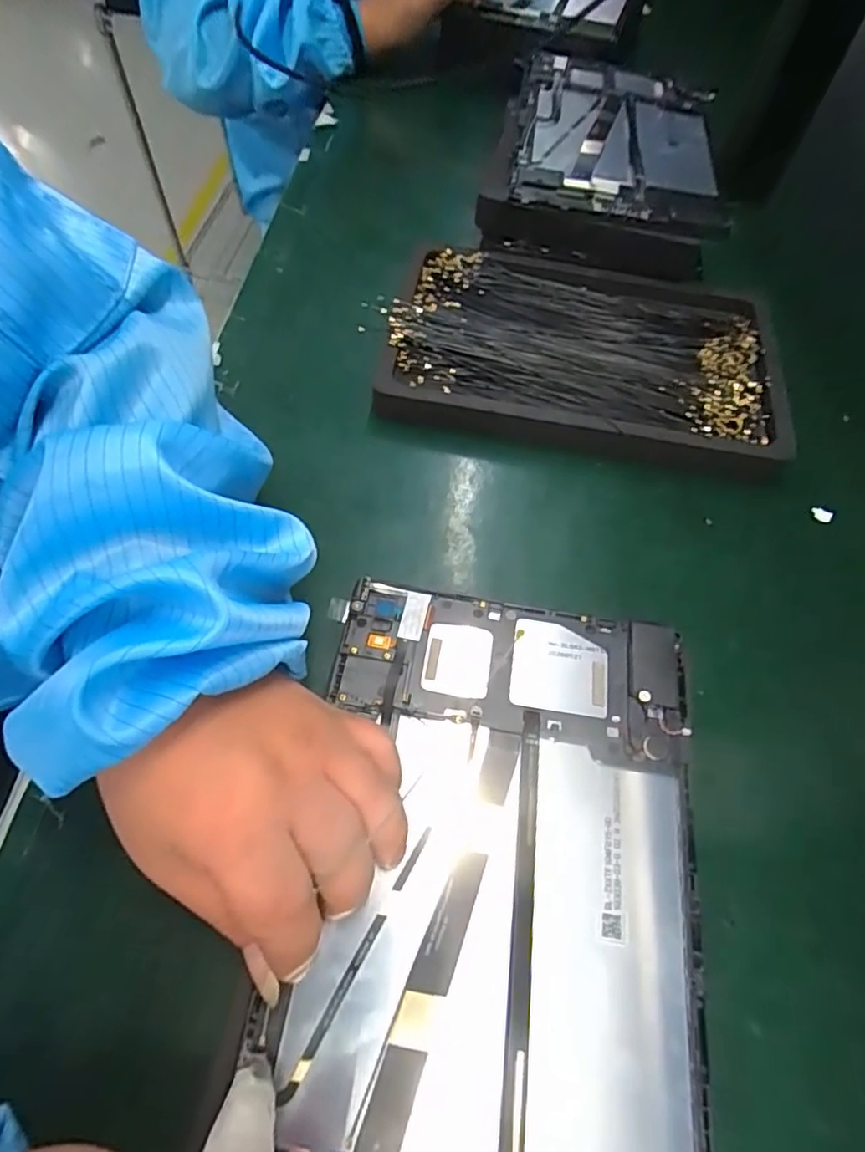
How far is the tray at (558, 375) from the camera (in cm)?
38.7
